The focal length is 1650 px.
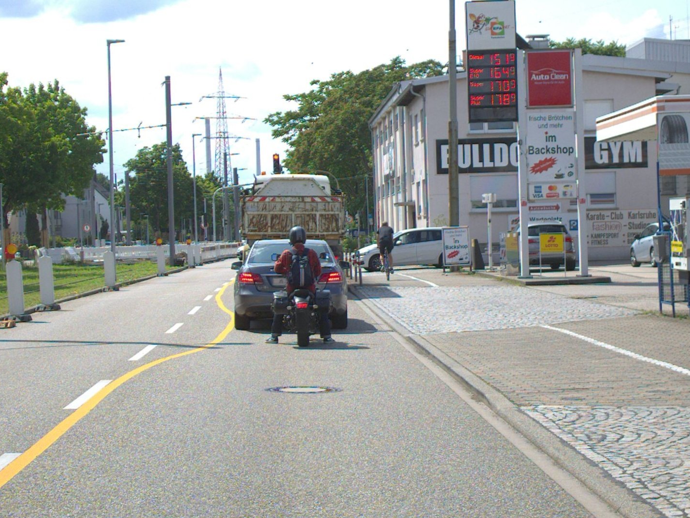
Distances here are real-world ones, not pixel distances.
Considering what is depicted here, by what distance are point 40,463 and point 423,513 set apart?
3097 mm

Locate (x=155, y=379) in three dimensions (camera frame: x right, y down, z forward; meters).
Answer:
(-2.01, 1.27, 17.56)

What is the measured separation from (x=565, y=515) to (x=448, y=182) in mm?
59093

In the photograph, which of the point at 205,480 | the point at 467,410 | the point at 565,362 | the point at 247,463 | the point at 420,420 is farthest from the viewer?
the point at 565,362

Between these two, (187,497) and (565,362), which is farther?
(565,362)

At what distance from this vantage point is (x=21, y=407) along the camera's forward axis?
585 inches

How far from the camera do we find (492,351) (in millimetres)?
20583

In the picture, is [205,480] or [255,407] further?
[255,407]

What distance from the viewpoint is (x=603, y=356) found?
62.4 ft

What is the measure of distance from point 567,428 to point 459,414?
150 cm

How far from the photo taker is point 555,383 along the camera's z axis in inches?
628

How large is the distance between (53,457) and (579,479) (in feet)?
11.6

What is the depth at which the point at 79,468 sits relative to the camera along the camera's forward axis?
10613mm

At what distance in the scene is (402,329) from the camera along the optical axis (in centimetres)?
2700

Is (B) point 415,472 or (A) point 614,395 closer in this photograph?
(B) point 415,472

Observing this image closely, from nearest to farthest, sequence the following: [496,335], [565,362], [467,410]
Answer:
1. [467,410]
2. [565,362]
3. [496,335]

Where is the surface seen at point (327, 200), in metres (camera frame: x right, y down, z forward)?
(-0.41, -1.38, 39.47)

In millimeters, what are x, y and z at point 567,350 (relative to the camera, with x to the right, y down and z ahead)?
(2685, 1099, 20064)

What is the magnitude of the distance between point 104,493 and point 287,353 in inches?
465

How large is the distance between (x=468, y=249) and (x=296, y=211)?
45.7 ft

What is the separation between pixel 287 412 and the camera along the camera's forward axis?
1410 cm

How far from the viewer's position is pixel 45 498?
9.36 meters

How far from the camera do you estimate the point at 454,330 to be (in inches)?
1009
